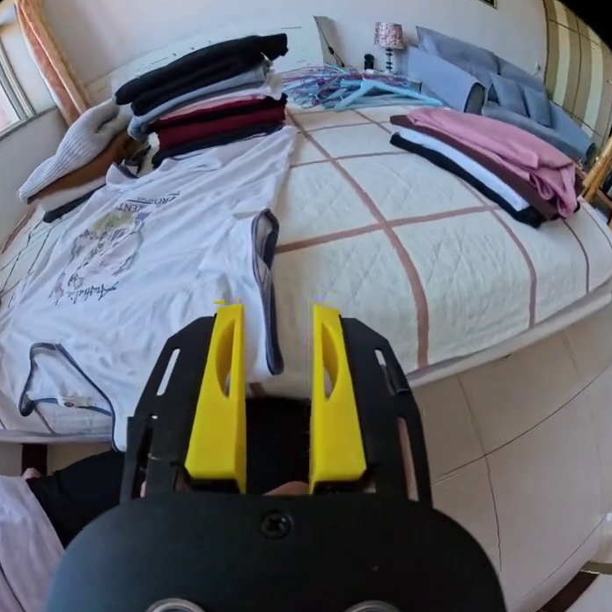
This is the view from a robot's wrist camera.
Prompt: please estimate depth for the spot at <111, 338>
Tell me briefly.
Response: Looks like 22.4 cm.

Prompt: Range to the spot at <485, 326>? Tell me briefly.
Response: Close to 25.7 cm.

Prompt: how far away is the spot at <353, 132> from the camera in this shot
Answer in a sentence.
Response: The spot at <353, 132> sits about 47.9 cm away.

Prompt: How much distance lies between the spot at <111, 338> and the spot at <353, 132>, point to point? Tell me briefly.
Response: Roughly 58.5 cm in a straight line.

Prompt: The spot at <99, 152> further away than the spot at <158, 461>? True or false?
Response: true

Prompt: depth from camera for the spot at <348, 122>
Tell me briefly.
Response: About 52.6 cm.

